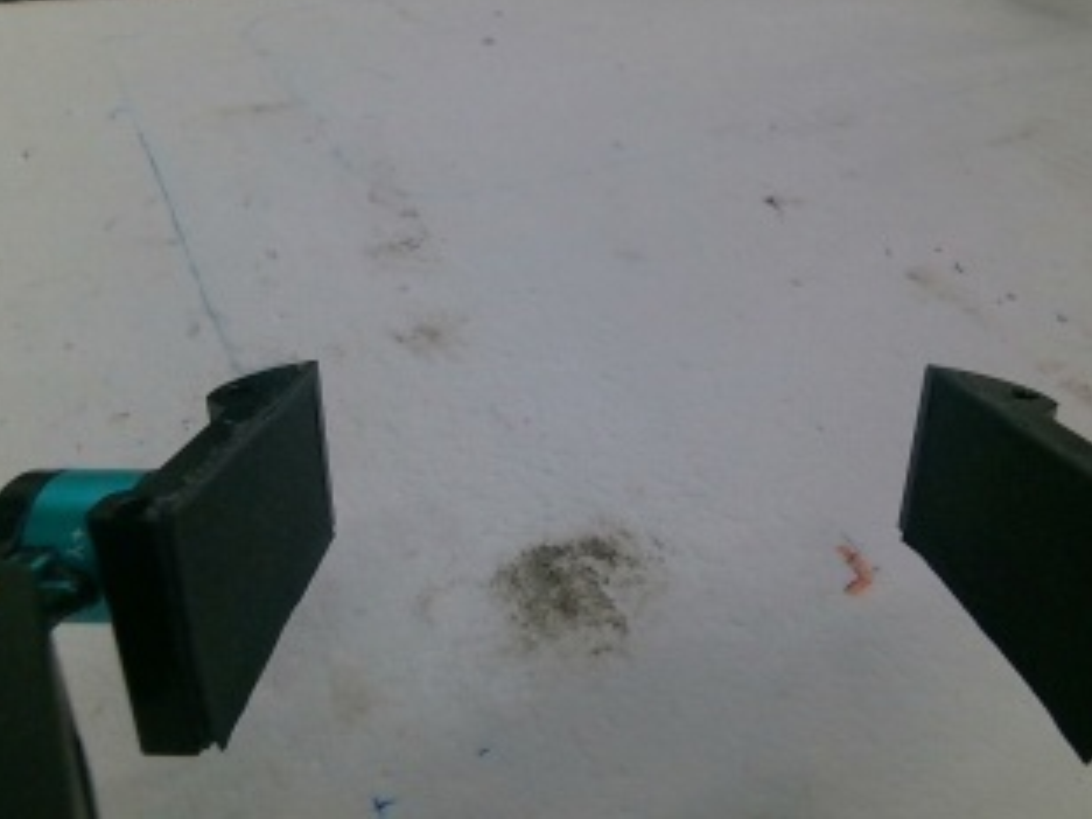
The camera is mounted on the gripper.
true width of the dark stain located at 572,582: 27 millimetres.
